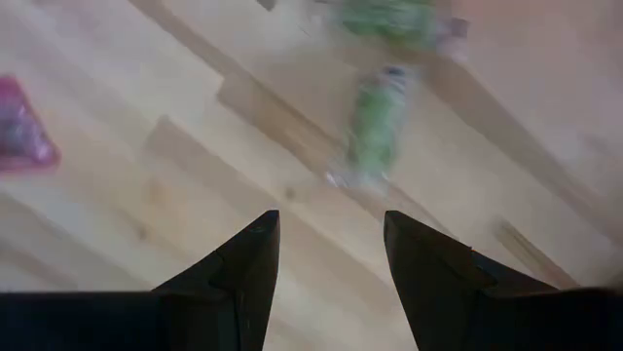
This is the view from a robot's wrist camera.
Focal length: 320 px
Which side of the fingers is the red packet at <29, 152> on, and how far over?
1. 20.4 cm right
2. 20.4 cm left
2
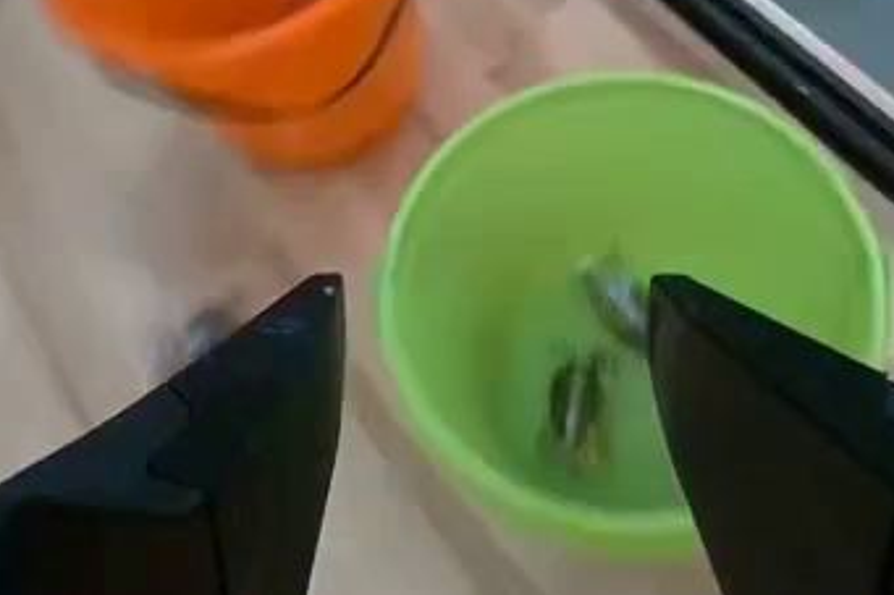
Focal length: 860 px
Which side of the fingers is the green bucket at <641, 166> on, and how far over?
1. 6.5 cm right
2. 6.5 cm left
1
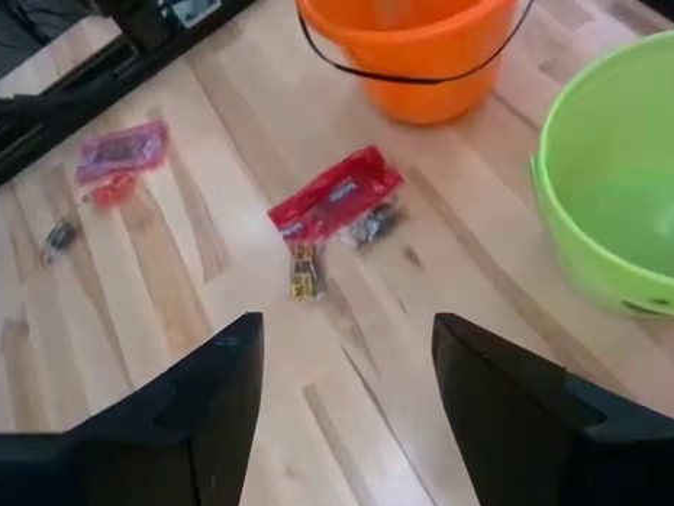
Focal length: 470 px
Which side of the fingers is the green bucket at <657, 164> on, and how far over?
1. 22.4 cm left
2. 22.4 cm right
2
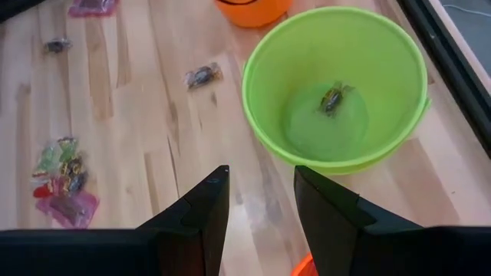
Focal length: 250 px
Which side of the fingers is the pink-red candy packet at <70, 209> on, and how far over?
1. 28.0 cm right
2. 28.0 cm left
2
